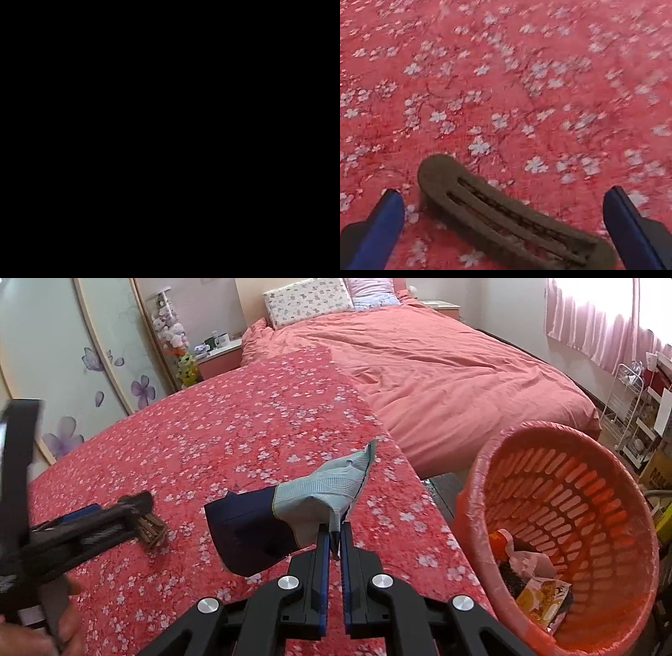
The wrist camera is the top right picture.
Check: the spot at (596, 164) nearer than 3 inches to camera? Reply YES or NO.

NO

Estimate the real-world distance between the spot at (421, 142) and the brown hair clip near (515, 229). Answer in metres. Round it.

About 0.08 metres

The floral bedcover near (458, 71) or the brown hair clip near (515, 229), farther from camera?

The floral bedcover

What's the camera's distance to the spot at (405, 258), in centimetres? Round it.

About 14 centimetres

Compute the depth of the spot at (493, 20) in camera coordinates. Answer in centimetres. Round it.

About 26 centimetres

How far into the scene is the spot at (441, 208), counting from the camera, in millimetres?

About 159 millimetres

